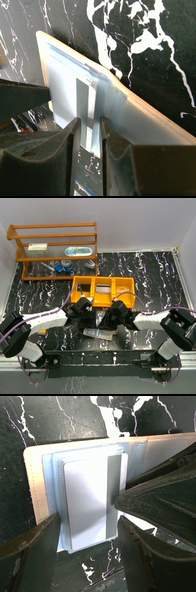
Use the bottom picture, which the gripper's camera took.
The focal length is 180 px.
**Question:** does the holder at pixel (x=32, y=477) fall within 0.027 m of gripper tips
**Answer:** no

